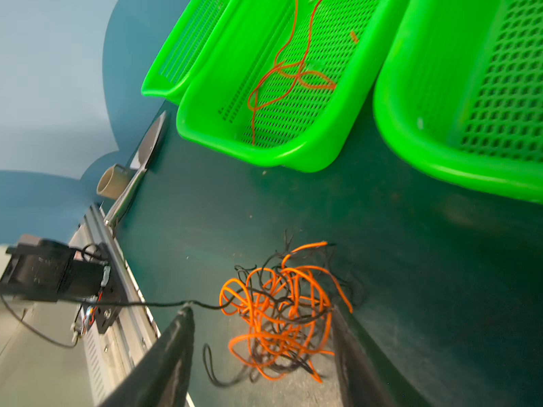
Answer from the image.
(1) How much distance separates the camera from the beige roll at pixel (x=113, y=181)? Give it in centimetres.
Solution: The camera is 51.8 cm from the beige roll at pixel (x=113, y=181).
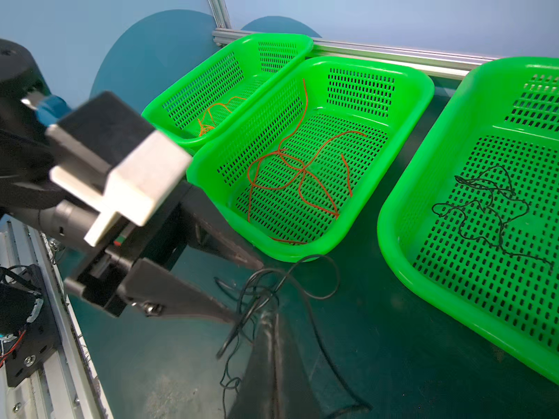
(2) How much distance separates the camera from the spot at pixel (x=303, y=236)? Give it in centimetres.
Solution: The camera is 37.2 cm from the spot at pixel (x=303, y=236).
